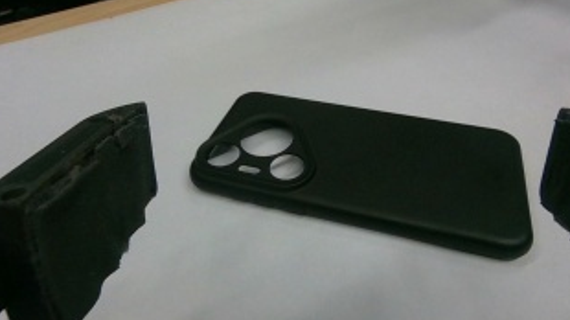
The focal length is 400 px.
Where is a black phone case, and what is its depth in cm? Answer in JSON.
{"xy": [414, 177], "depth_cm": 19.6}
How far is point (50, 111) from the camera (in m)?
0.262
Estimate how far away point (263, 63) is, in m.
0.298
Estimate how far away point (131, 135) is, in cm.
7.8
